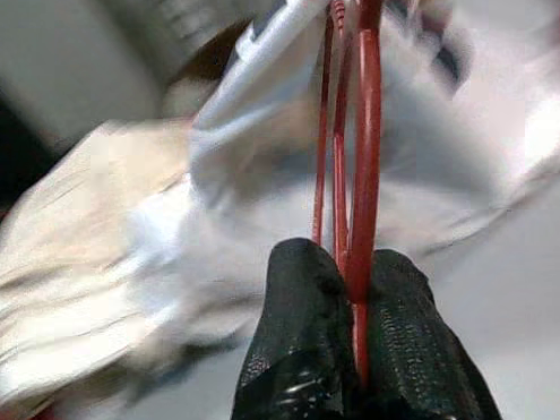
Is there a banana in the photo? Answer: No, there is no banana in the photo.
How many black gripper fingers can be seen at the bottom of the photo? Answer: Two fingers
How far off is the blurred white garment at 286,148 from whoever took this picture? Answer: Approximately 25.3 cm.
Estimate depth: the spot at pixel 177,408. Answer: Approximately 27.5 cm.
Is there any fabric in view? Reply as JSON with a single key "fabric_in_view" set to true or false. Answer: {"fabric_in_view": true}
